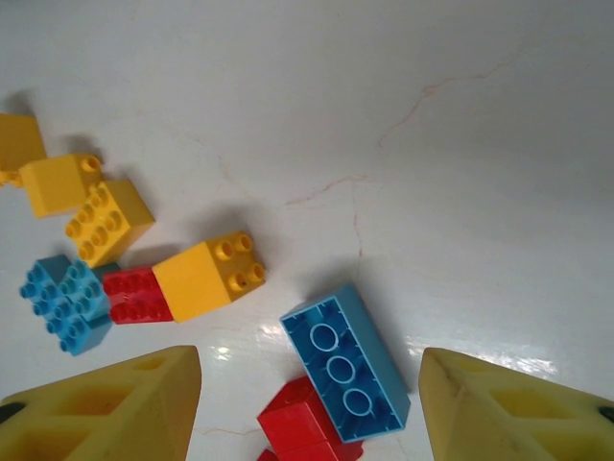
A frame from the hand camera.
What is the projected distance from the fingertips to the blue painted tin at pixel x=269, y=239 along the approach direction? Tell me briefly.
The camera can't see the blue painted tin from here.

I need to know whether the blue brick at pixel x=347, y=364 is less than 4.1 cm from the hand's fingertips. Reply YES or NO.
NO

